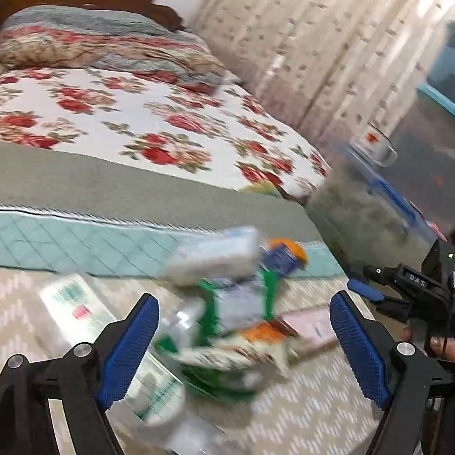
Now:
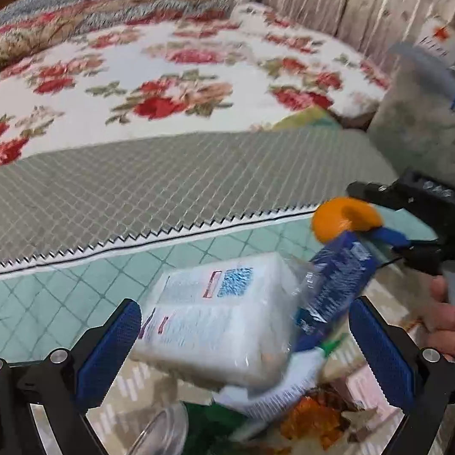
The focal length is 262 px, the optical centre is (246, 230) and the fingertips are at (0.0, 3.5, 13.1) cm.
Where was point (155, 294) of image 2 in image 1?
[175, 254]
